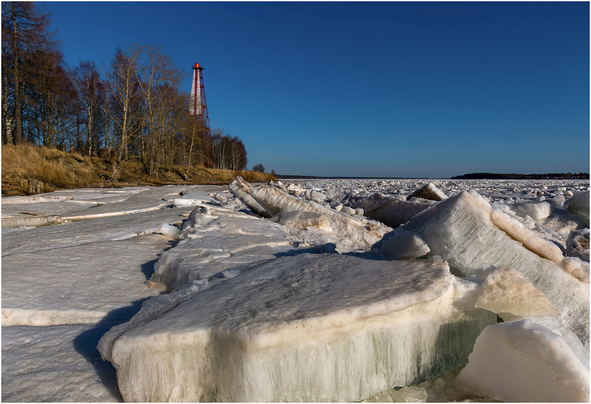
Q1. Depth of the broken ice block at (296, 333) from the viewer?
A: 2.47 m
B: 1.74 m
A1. B: 1.74 m

